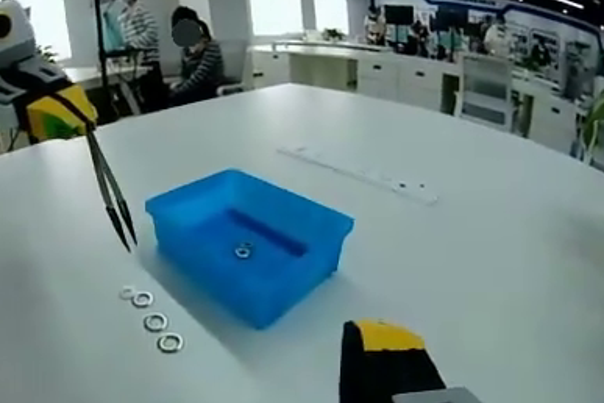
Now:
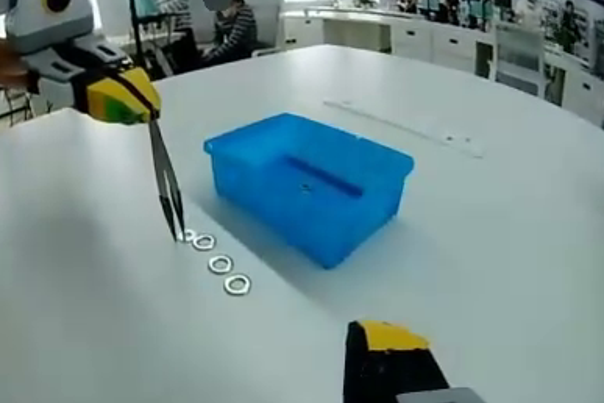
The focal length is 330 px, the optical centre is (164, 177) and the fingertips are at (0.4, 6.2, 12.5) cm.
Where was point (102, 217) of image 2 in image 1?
[50, 267]
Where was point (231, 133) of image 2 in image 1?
[174, 191]
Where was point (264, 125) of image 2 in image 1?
[208, 182]
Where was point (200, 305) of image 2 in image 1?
[134, 361]
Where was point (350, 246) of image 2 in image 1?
[284, 306]
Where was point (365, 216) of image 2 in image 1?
[302, 276]
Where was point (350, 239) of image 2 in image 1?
[284, 300]
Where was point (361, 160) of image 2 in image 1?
[302, 218]
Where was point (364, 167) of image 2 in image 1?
[305, 226]
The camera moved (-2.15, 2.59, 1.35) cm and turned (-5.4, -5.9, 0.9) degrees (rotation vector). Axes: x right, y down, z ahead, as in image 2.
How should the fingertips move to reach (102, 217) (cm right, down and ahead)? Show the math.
Same point in image 1: (50, 267)
Lens distortion: too large to triangulate
Estimated depth ≈ 32.5 cm
Right of the camera ≈ -6.2 cm
Down from the camera ≈ 4.1 cm
From the fingertips = (right, down, depth) - fingertips = (-6.2, 4.1, 32.5) - (0.4, 6.2, 12.5) = (-6.6, -2.1, 20.0) cm
Between the fingers? no
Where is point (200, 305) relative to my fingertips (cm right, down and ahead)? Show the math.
Same point in image 1: (134, 361)
Lens distortion: too large to triangulate
Estimated depth ≈ 21.0 cm
Right of the camera ≈ 2.4 cm
Down from the camera ≈ 8.7 cm
From the fingertips = (right, down, depth) - fingertips = (2.4, 8.7, 21.0) - (0.4, 6.2, 12.5) = (2.0, 2.5, 8.5) cm
Between the fingers? no
